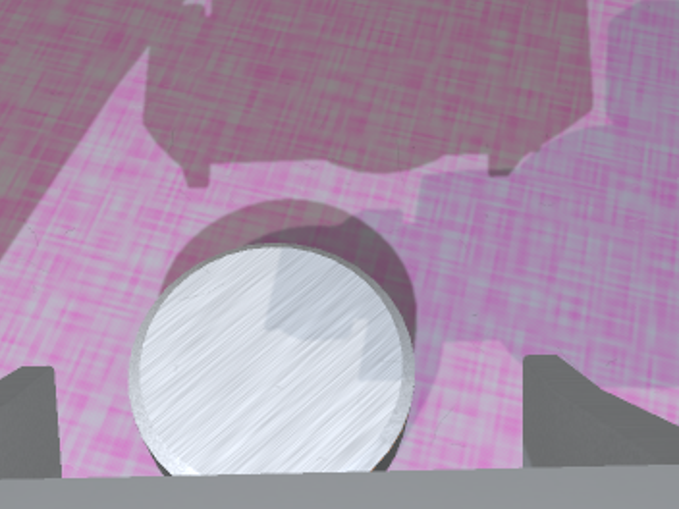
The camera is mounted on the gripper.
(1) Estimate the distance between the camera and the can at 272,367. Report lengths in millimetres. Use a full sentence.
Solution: The can at 272,367 is at a depth of 262 mm.
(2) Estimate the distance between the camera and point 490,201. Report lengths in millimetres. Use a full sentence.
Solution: Point 490,201 is at a depth of 334 mm.
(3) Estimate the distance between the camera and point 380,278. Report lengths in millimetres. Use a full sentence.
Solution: Point 380,278 is at a depth of 317 mm.
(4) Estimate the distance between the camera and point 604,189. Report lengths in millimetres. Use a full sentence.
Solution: Point 604,189 is at a depth of 338 mm.
